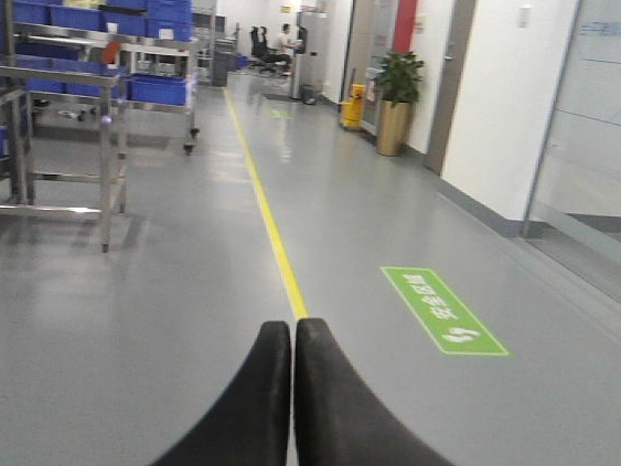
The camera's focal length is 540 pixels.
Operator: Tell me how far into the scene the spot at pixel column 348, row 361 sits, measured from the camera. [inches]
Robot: 4.0
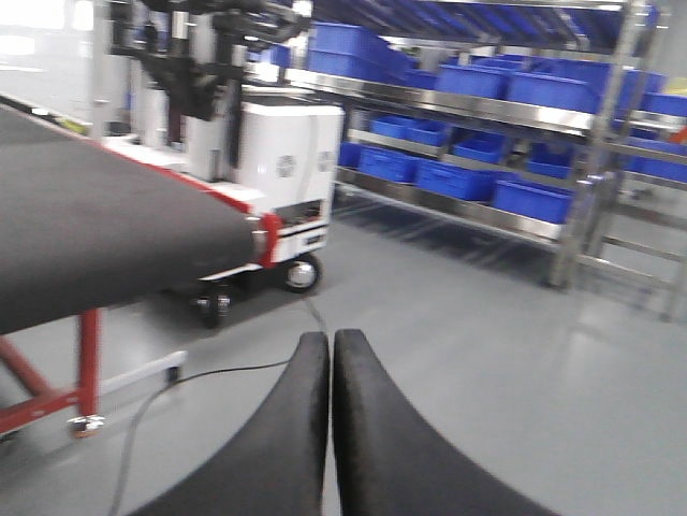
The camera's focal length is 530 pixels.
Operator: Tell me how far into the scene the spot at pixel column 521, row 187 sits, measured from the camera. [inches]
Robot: 109.0
